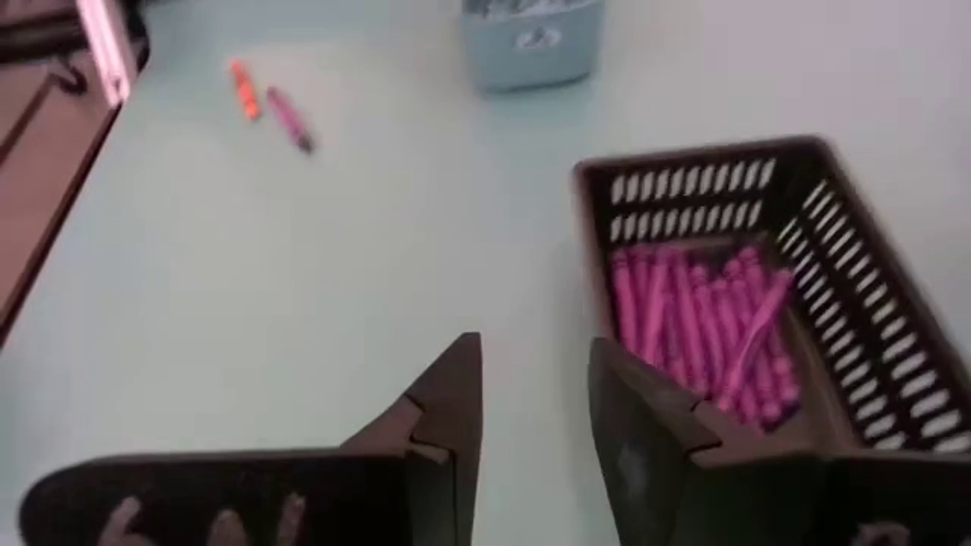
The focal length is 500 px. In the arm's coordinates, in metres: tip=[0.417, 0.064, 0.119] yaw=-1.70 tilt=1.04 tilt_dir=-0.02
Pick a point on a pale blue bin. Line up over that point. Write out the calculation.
Pale blue bin: pixel (527, 50)
Going straight down, the gripper lands at: (569, 498)
Gap right in the picture ≈ 0.000 m
Gap up in the picture ≈ 0.260 m
Picture right, in the arm's axes = (cos(yaw), sin(yaw)) = (cos(-1.70), sin(-1.70)) = (-0.129, -0.992)
Picture up, in the arm's axes = (-sin(yaw), cos(yaw)) = (0.992, -0.129)
Move = gap right × picture right + gap up × picture up = 0.000 × (-0.129, -0.992) + 0.260 × (0.992, -0.129) = (0.258, -0.034) m
Target = tip + move = (0.417, 0.064) + (0.258, -0.034) = (0.675, 0.030) m
Length of the move = √(0.258² + (-0.034)²) = 0.260 m
Lined up already (within 0.02 m)? 0.260 ≥ 0.02, so no
